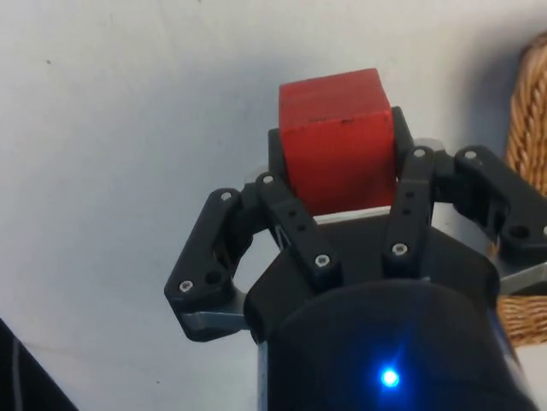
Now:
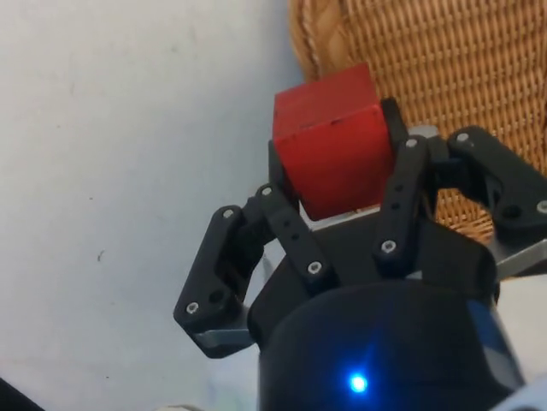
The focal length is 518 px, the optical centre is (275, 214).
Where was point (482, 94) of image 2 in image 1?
out of view
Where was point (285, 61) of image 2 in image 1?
[456, 113]
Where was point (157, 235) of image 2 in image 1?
[267, 254]
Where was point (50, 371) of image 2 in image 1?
[102, 371]
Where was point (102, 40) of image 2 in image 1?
[295, 69]
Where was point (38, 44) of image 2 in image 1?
[232, 63]
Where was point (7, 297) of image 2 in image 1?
[91, 295]
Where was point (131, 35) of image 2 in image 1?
[324, 69]
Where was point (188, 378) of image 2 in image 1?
[237, 392]
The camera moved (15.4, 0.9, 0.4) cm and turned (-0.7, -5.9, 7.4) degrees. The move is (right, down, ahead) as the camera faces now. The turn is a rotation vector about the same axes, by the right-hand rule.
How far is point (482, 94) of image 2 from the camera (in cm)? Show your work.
Match in image 1: out of view, so can't triangulate
Estimated depth ≈ 37.1 cm
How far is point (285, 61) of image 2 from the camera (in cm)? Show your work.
Match in image 1: (456, 113)
Lens distortion: small
Corrected for the turn = (456, 113) rotated by (0.7, 5.9, -7.4) degrees = (503, 75)
Parallax in x = 503 - 285 = 218 px
Pixels from centre = 503 - 275 = 228 px
Depth = (focal length × move right - pixels from centre × move ahead) / parallax = (518 × 15.4 - 228 × 0.4) / 218 = (7977.2 - 91.2) / 218 = 7886 / 218 = 36.2 cm
